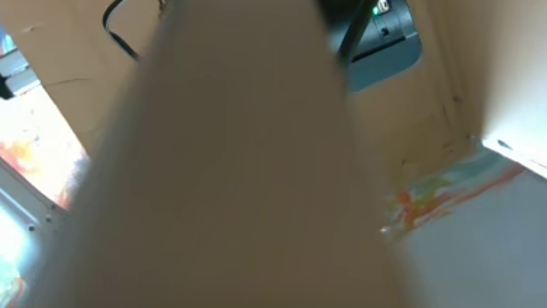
dist point x=527, y=295 to point x=504, y=177 in cm? Digits only.
64
which one is more distant point x=504, y=177 or point x=527, y=295
point x=504, y=177
How much distance separates the camera from point x=73, y=3 in cm? Digits only.
83
the depth at point x=472, y=153 in cm? Digits only.
114
Find the distance between point x=527, y=230 and the camera. (Unit: cm) Digits only.
192
Which one is less deep in the scene, point x=57, y=29 or point x=454, y=220?
point x=57, y=29
Distance between point x=472, y=153 and point x=57, y=29 please
(Unit: cm) Digits only.
94
